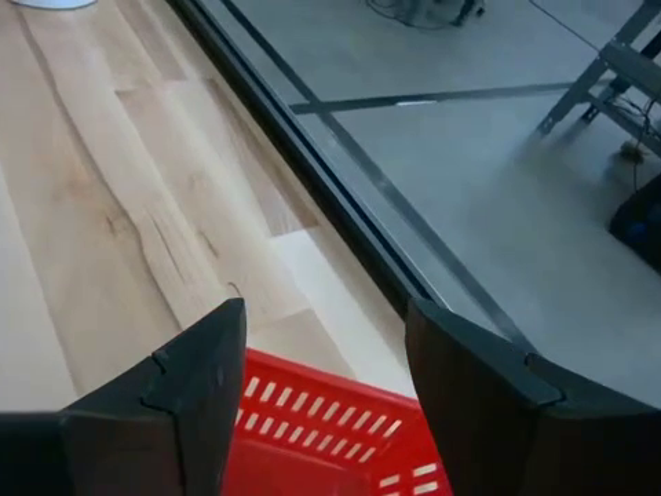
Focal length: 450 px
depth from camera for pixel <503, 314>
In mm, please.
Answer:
Approximately 1657 mm.
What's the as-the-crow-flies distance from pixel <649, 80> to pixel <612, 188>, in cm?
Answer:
I get 59.4 cm.
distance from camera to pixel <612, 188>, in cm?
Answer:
Around 256.5 cm.
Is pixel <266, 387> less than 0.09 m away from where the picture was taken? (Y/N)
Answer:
N
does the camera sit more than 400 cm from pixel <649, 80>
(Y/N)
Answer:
N
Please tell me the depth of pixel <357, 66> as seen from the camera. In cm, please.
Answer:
Roughly 239.4 cm from the viewpoint.
